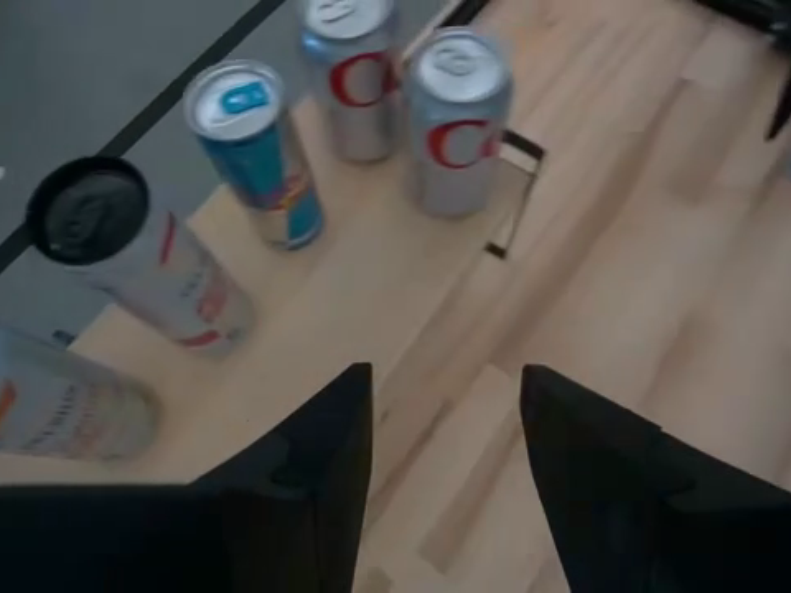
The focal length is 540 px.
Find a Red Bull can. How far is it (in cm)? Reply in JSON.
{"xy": [239, 122], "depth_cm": 26.9}
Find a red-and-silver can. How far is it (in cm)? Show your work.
Location: (460, 83)
Endpoints: (409, 122), (505, 122)
Size in the image = 505 - 409 = 96 px
True size ≈ 5.5 cm
Distance = focal length · true size / size in the image = 540 · 5.5 / 96 = 30.9 cm
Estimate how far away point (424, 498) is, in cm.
47.1
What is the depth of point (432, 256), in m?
0.389
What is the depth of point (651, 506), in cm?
6.1
